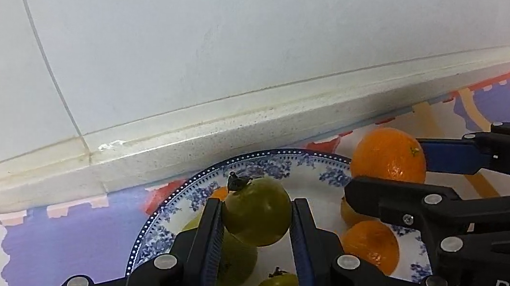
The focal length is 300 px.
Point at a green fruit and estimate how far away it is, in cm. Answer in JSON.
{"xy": [258, 212], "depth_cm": 10.6}
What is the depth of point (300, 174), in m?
0.235
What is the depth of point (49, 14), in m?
0.139
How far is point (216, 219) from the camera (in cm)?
10.3
